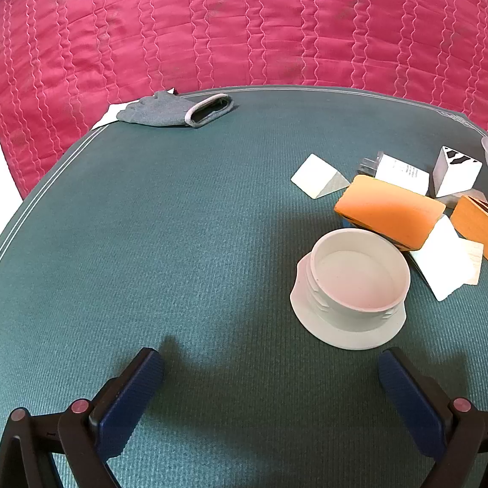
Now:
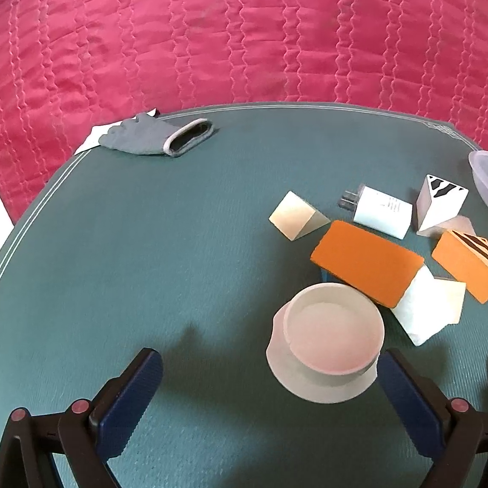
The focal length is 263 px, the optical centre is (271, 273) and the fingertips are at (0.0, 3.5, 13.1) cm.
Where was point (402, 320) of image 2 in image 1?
[425, 271]
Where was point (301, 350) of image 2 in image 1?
[328, 285]
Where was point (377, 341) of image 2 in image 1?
[404, 284]
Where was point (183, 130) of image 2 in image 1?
[204, 103]
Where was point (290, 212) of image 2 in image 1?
[312, 172]
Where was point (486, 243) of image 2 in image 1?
out of view
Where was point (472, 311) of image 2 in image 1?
out of view
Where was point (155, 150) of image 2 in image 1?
[176, 121]
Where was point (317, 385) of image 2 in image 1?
[343, 329]
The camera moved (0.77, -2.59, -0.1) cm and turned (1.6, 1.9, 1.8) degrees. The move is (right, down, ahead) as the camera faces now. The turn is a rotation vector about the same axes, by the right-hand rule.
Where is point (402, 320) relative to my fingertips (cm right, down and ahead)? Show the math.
In image 1: (425, 271)
Lens distortion: too large to triangulate
Depth by eye: about 12.9 cm
Right of the camera: about 7.1 cm
Down from the camera: about 2.6 cm
From the fingertips = (right, down, depth) - fingertips = (7.1, 2.6, 12.9) - (0.0, 3.5, 13.1) = (7.1, -0.9, -0.2) cm
Between the fingers? no
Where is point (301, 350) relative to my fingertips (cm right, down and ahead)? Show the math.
In image 1: (328, 285)
Lens distortion: small
With the camera's turn undone = (328, 285) rotated by (-1.6, -1.9, -1.8) degrees = (319, 291)
Shift in y = 291 - 350 = -59 px
Pixels from centre = 291 - 273 = 18 px
Depth = (focal length * move down - pixels from centre * move ahead) / shift = (263 * (-2.59) - 18 * (-0.1)) / (-59) = (-681.17 - (-1.8)) / (-59) = -679.37 / (-59) = 11.5 cm
Right of the camera = (x - centre x) * depth / focal length = (301 - 271) * 11.5 / 263 = 1.3 cm
Down from the camera = (y - centre y) * depth / focal length = (350 - 273) * 11.5 / 263 = 3.4 cm
From the fingertips = (right, down, depth) - fingertips = (1.3, 3.4, 11.5) - (0.0, 3.5, 13.1) = (1.3, -0.1, -1.6) cm
Between the fingers? yes
